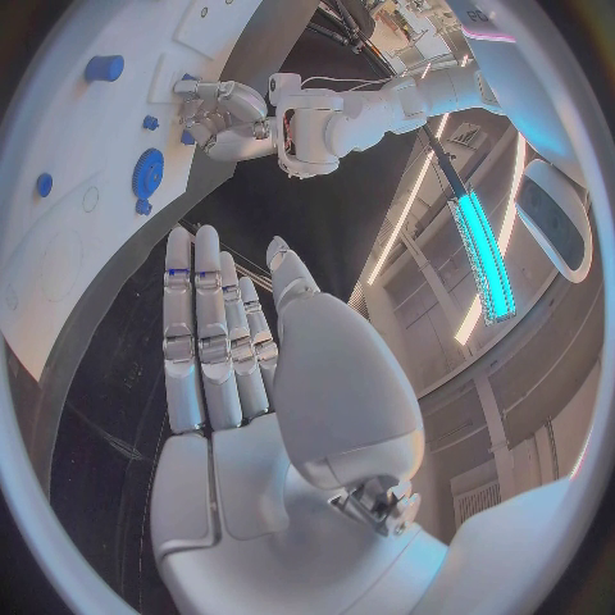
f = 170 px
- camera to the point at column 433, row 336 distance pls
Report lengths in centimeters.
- Approx. 219.6 cm.
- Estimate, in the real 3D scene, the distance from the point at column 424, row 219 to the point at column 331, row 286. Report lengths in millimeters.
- Approx. 2687 mm.
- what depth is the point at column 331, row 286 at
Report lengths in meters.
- Approx. 1.434 m.
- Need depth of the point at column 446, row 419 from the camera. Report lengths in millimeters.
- Approx. 1550 mm.
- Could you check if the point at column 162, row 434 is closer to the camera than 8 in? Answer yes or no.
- No.
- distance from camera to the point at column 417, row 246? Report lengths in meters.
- Approx. 2.315 m.
